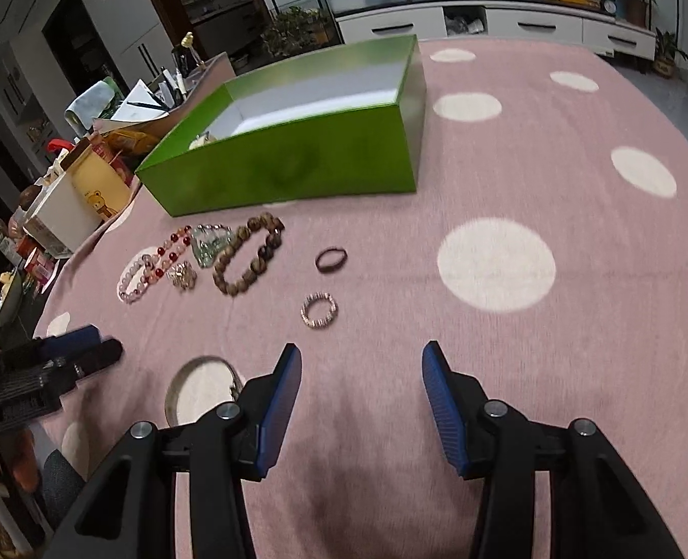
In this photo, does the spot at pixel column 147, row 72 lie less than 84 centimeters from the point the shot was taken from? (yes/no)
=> no
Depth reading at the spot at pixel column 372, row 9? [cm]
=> 123 centimeters
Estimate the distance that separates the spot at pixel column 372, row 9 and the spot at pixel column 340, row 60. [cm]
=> 153 centimeters
